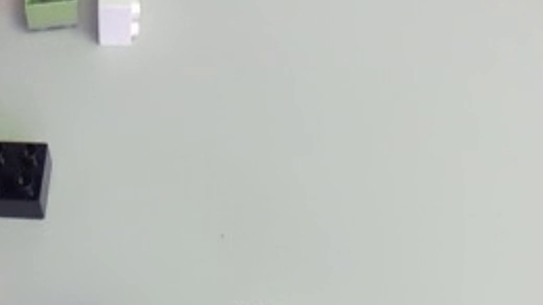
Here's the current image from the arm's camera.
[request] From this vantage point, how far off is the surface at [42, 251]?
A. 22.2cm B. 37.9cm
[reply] A
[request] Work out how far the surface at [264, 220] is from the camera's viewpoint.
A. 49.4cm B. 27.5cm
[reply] B
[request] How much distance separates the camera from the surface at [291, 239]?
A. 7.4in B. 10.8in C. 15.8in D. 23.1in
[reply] B
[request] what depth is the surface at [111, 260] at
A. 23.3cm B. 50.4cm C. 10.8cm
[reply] A
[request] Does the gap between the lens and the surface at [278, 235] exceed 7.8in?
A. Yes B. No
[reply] A
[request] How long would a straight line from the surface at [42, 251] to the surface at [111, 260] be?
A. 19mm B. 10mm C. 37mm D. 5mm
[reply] C
